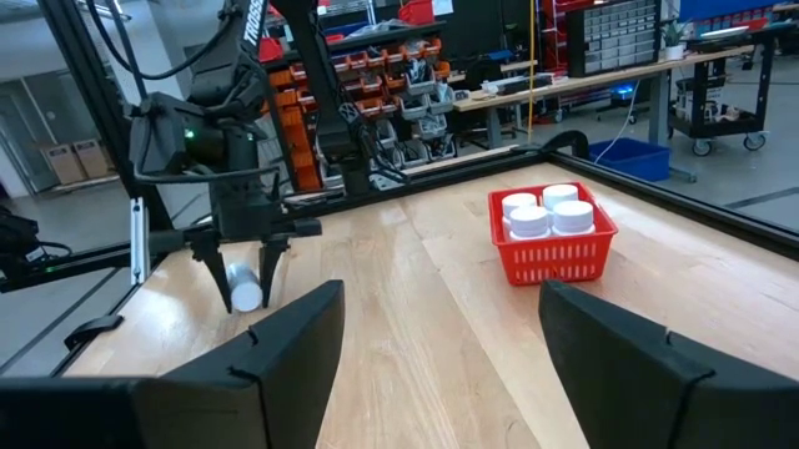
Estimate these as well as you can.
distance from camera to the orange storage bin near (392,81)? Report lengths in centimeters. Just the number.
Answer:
220.6
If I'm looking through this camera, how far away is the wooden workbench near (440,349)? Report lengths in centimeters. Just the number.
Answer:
34.9
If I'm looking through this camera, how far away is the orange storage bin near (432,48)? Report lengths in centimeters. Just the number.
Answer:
218.1
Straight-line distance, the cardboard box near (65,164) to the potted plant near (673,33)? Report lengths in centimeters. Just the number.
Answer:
607.2
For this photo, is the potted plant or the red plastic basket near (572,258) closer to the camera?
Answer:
red plastic basket
